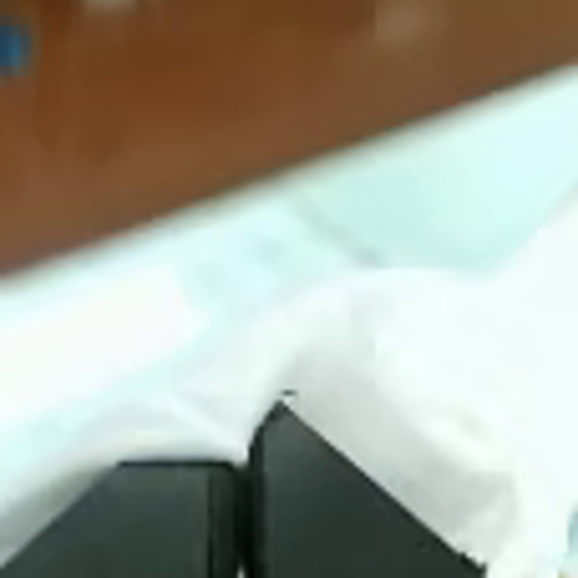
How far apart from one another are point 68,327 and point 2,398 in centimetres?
10.7

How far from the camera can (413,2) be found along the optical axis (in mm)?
4157

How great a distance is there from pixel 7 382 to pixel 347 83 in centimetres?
273.0

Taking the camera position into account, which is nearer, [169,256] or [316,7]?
[169,256]

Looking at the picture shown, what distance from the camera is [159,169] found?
3.006 m

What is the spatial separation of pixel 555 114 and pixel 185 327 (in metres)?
0.722

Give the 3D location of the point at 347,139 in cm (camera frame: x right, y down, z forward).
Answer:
(16.0, -41.1, 333.5)

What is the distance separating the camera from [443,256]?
127.3 centimetres

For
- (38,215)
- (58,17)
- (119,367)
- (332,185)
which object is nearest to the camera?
(119,367)

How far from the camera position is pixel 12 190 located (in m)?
2.800

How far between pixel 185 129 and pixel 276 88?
39.5 cm

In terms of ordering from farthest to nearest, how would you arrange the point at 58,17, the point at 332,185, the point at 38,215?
1. the point at 58,17
2. the point at 38,215
3. the point at 332,185

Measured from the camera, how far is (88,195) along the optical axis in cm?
285.1

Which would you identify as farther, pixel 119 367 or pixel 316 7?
pixel 316 7

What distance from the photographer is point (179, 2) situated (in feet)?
12.295

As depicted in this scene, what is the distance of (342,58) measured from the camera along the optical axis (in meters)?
3.717

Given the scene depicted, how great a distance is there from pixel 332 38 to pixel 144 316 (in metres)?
2.852

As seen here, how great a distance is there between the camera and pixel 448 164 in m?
1.429

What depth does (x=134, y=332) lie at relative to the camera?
106.7 cm

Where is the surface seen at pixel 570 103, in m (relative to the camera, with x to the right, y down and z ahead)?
(0.374, -0.247, 1.626)

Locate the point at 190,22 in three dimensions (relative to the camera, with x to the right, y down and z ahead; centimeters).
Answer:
(-29.9, -80.8, 366.4)

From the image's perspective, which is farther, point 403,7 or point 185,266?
point 403,7

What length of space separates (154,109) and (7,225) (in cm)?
68.9
